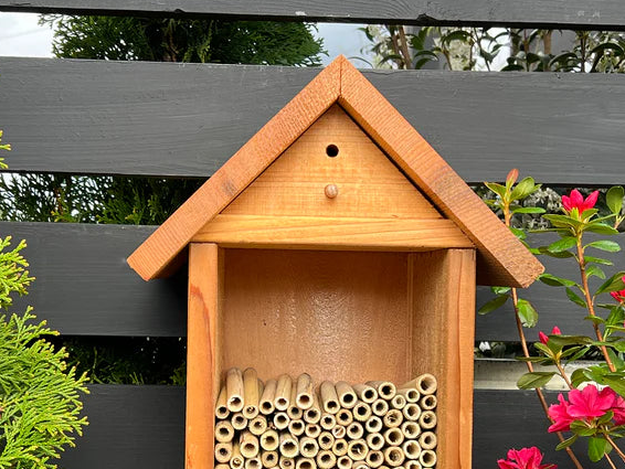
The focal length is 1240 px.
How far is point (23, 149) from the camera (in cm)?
89.3
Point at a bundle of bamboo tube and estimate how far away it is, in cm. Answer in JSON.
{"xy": [325, 467], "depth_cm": 75.8}
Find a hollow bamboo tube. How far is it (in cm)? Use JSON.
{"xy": [251, 393], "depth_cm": 76.3}
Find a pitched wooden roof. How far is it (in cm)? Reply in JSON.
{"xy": [387, 137], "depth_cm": 74.0}
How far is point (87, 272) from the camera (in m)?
0.893
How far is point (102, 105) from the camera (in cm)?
89.6
